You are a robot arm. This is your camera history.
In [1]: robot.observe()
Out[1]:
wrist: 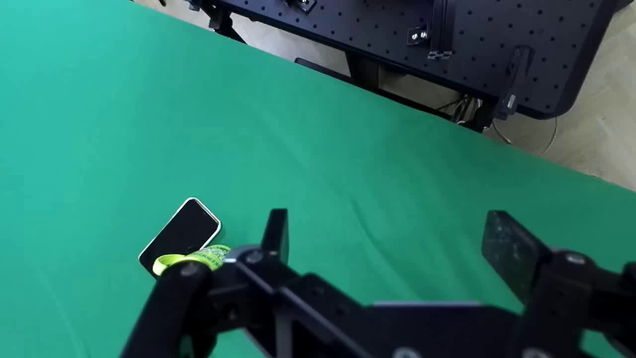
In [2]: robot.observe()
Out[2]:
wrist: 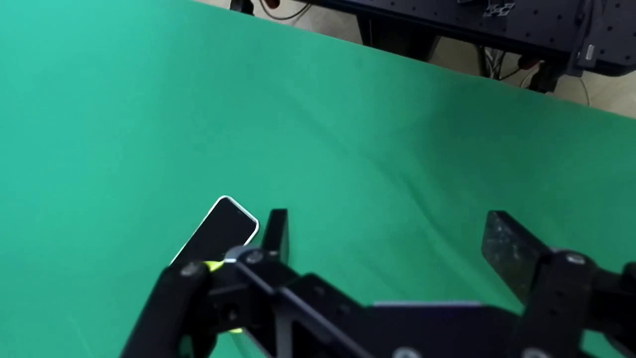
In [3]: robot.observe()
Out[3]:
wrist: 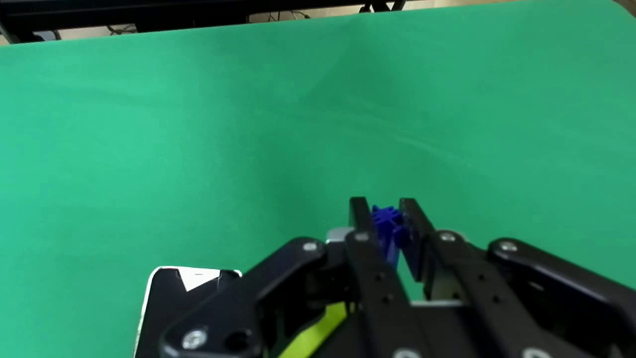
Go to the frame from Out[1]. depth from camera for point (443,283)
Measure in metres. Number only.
0.543

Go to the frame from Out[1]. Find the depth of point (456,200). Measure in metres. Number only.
0.541

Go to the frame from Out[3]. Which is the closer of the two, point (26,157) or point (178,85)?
point (26,157)

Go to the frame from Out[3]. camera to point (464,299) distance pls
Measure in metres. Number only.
0.095

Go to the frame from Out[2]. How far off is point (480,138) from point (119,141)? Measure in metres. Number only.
0.530

